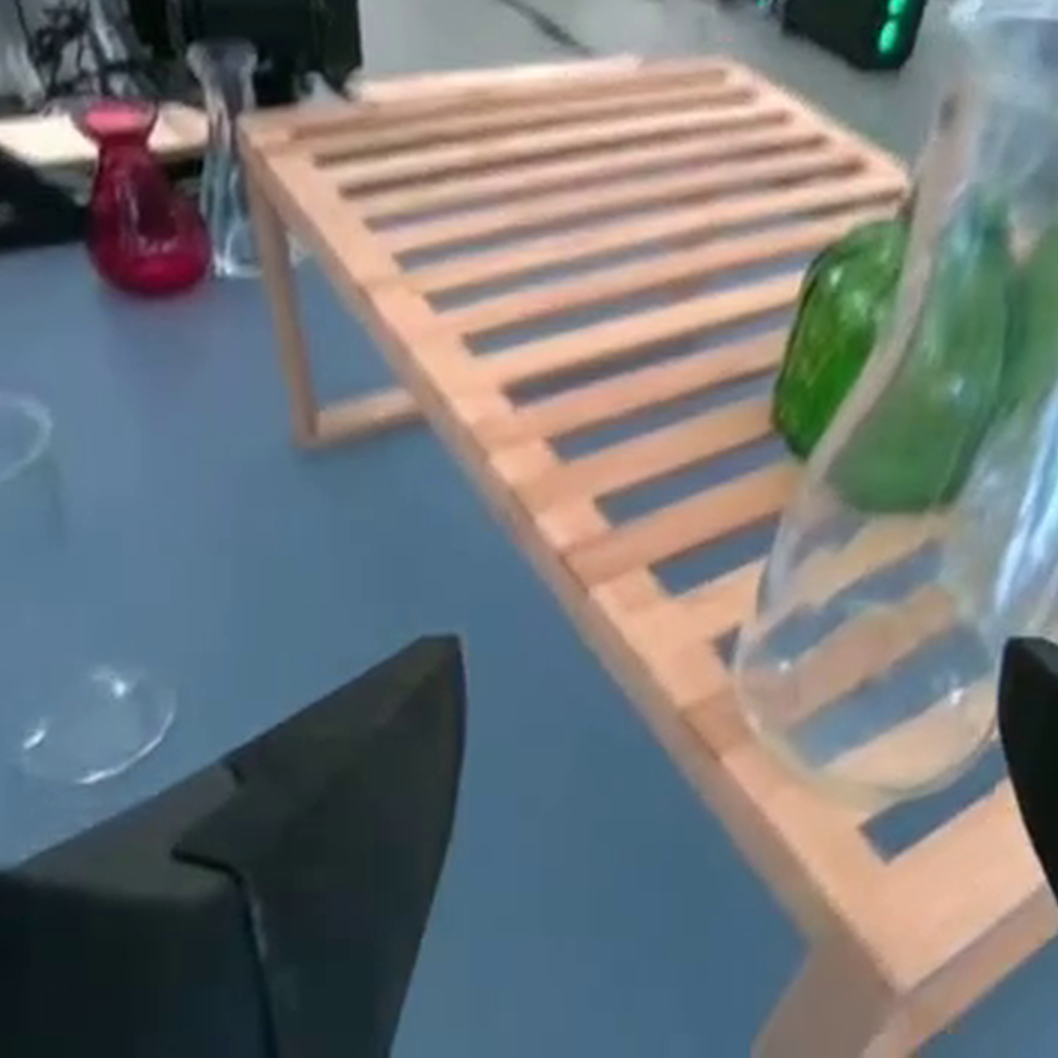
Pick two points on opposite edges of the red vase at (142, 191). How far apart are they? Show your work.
Physical size ~ 10.5 cm
Endpoints: (134, 102), (152, 293)
Size in pixels = sqrt((152 - 134)**2 + (293 - 102)**2) = 192 px
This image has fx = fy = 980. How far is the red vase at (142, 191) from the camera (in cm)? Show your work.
Depth = focal length * physical size / size in pixels = 980 * 10.5 / 192 = 53.6 cm
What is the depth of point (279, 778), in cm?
7.0
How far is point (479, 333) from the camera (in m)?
0.307
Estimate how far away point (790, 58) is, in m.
2.906
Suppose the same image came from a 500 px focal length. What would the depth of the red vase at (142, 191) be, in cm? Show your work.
Depth = focal length * physical size / size in pixels = 500 * 10.5 / 192 = 27.3 cm
